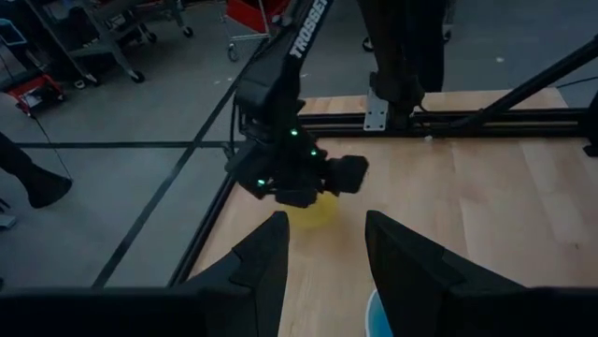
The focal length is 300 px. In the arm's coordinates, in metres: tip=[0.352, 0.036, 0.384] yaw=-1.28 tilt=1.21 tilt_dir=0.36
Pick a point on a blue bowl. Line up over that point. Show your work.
Blue bowl: pixel (377, 322)
Spot straight below the gripper: below the image
Offset right in the image ≈ 0.028 m
Offset up in the image ≈ 0.082 m
Image right, in the arm's axes = (cos(yaw), sin(yaw)) = (cos(-1.28), sin(-1.28)) = (0.287, -0.958)
Image up, in the arm's axes = (-sin(yaw), cos(yaw)) = (0.958, 0.287)
Move = offset right × image right + offset up × image up = 0.028 × (0.287, -0.958) + 0.082 × (0.958, 0.287) = (0.087, -0.003) m
Target = tip + move = (0.352, 0.036) + (0.087, -0.003) = (0.439, 0.033) m
Distance to move = √(0.087² + (-0.003)²) = 0.087 m
Lined up before the move (within 0.02 m)? 0.087 ≥ 0.02, so no
